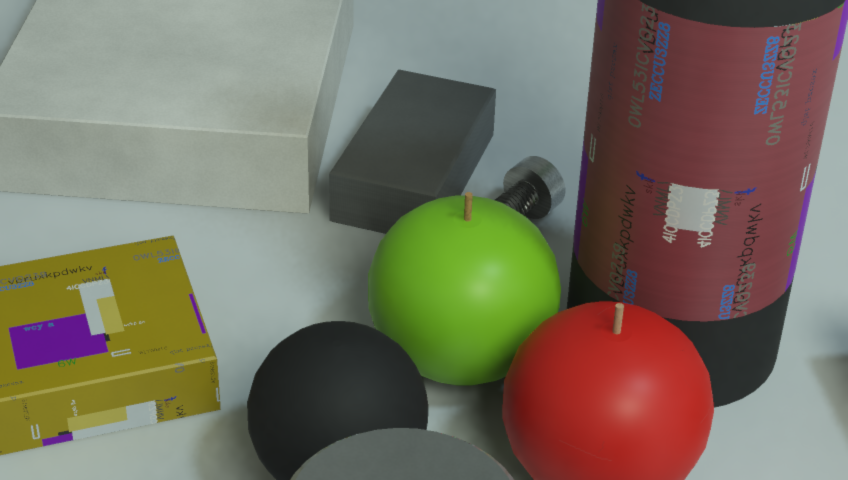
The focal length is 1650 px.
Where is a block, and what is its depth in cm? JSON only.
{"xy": [411, 150], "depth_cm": 63.8}
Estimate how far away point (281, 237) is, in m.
0.633
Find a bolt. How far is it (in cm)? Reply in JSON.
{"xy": [533, 187], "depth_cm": 63.5}
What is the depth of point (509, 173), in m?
0.641
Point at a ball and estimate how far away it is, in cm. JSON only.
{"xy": [330, 392], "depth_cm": 49.0}
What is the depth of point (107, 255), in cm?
58.2
